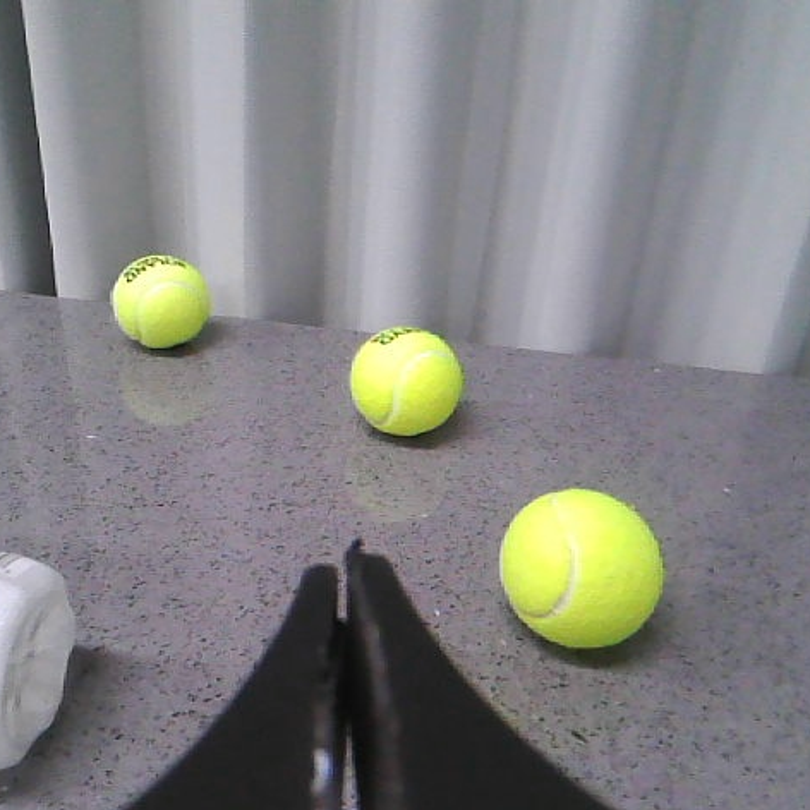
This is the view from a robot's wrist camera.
How wide should I open the fingers to get around the tennis ball at <580, 565>? A rough figure will do. Reply in plain English.
Maybe 0.07 m.
